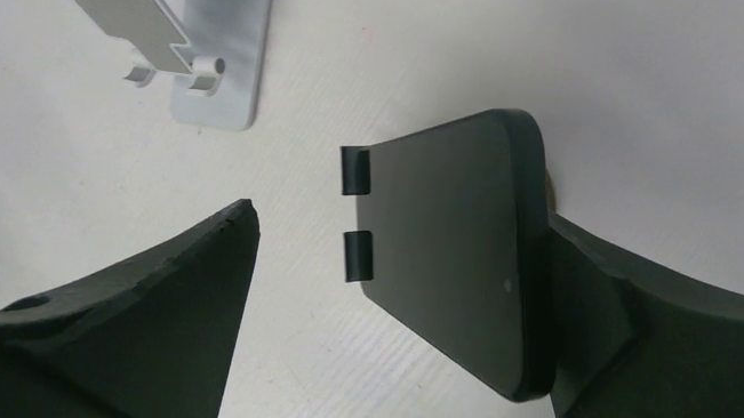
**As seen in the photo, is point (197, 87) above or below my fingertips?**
Point (197, 87) appears above the fingertips in the photo.

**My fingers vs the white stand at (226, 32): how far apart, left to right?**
Approximately 10.7 centimeters to the left.

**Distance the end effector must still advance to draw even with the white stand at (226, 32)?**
Roughly 18.4 centimeters ahead of the tips.

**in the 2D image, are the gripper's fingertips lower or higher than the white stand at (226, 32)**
The gripper's fingertips are lower in the 2D image.

